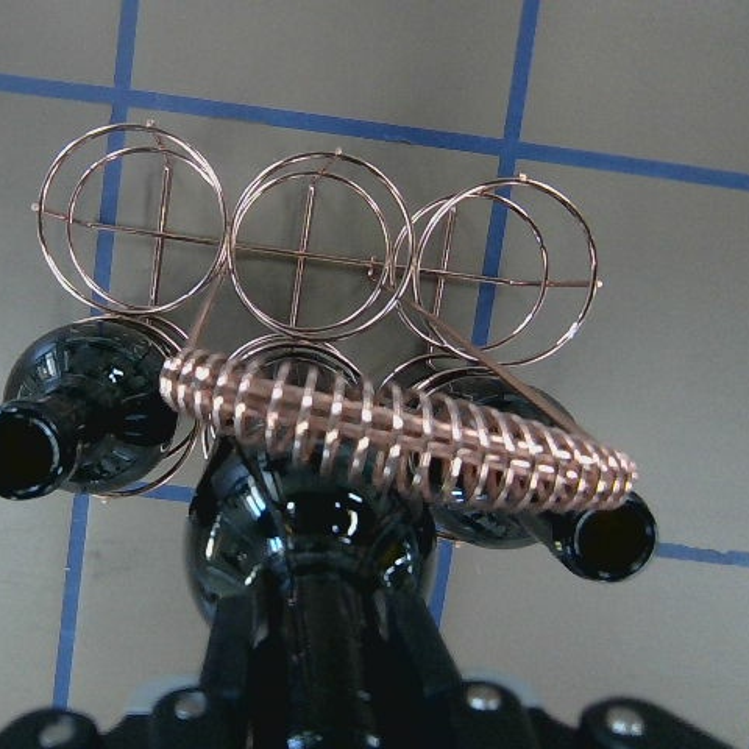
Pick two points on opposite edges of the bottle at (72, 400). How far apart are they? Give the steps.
Physical size ≈ 6.6 cm
Opposite edges: (67, 325), (78, 490)
Size in pixels = √((78 - 67)² + (490 - 325)²) = 165 px
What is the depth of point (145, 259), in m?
0.443
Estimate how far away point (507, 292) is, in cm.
45.0
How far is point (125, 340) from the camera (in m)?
0.288
